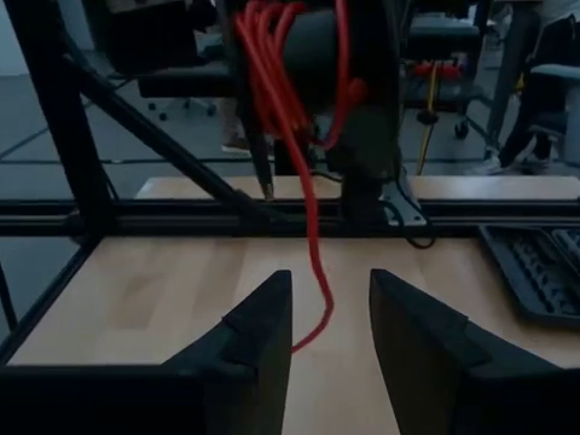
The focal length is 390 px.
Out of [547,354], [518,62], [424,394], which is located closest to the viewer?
[424,394]

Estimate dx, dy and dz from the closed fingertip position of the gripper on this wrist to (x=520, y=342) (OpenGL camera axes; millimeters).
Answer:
(211, -102, -265)

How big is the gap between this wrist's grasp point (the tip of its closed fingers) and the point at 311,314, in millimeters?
315

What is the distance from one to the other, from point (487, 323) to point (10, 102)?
4.616 m

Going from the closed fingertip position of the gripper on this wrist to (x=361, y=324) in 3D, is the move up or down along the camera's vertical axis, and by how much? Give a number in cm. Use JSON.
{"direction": "down", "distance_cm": 9.0}

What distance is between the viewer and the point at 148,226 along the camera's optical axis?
0.539m

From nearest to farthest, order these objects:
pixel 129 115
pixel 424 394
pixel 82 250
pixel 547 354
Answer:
pixel 424 394, pixel 547 354, pixel 129 115, pixel 82 250

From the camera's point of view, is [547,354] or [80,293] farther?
[80,293]

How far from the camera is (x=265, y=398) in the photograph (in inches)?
2.53

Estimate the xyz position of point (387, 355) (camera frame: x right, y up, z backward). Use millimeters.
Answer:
(22, -32, -90)

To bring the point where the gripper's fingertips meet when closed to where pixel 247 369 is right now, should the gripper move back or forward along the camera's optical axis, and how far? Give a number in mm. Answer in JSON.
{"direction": "back", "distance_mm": 52}

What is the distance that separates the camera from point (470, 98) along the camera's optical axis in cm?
269.0

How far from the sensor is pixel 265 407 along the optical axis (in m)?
0.065

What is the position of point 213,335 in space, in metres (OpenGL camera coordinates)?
(-0.013, -0.020, -0.068)

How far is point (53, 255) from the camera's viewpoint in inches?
21.06

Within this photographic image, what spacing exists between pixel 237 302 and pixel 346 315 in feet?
0.389

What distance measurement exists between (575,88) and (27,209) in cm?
200.6

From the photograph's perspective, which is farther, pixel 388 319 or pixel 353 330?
pixel 353 330

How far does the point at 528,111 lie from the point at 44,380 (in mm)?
2390

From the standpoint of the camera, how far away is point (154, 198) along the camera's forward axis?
58.7 centimetres

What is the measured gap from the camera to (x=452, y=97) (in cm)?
277.6

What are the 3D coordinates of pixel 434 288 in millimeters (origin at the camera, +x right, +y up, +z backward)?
(163, -80, -442)

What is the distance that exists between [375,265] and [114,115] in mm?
360

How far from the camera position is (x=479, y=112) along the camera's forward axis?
2832mm

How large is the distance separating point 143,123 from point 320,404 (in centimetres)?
36.7

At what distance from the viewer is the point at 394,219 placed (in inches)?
20.69

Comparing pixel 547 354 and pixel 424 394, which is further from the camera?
pixel 547 354
